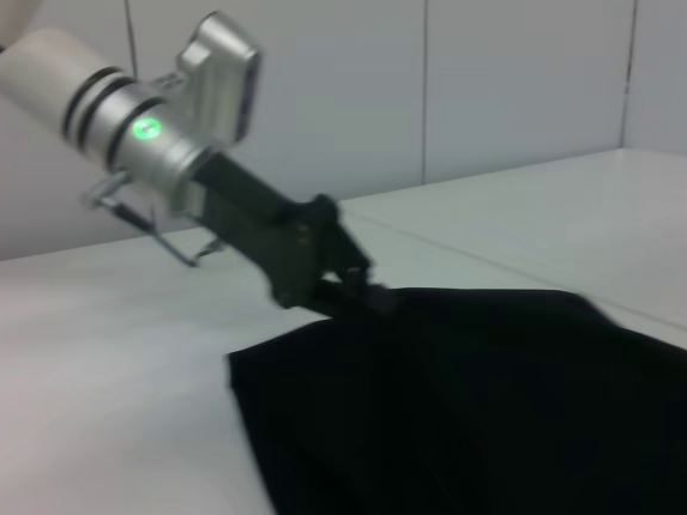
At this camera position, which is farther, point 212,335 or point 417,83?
point 417,83

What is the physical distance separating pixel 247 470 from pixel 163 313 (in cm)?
25.4

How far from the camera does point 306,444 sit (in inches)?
15.39

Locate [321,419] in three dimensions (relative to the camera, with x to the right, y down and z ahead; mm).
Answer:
(-12, 92, 411)

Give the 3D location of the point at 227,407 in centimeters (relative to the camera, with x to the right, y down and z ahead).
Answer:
(-7.1, 9.2, 44.4)

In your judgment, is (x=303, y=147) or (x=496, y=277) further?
(x=303, y=147)

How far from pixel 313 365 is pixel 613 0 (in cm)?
91.8

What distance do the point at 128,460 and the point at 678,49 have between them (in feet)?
3.420

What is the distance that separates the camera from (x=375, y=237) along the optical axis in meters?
0.798

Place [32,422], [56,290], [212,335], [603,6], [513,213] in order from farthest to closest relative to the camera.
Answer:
1. [603,6]
2. [513,213]
3. [56,290]
4. [212,335]
5. [32,422]

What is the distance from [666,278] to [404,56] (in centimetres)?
50.3

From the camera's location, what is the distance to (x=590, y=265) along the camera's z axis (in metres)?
0.673

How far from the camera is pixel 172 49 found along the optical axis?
84.6 cm

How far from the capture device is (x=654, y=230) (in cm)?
77.5

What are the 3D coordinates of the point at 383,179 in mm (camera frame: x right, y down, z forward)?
(56, -112, 1034)

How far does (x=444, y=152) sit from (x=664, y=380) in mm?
677

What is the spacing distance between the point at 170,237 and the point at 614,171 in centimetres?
65.6

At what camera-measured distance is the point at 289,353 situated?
0.491 meters

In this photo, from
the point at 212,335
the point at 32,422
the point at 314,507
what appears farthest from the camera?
the point at 212,335

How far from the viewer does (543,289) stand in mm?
617

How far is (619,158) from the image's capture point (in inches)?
46.49

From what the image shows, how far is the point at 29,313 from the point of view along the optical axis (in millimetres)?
614

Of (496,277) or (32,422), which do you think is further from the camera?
(496,277)
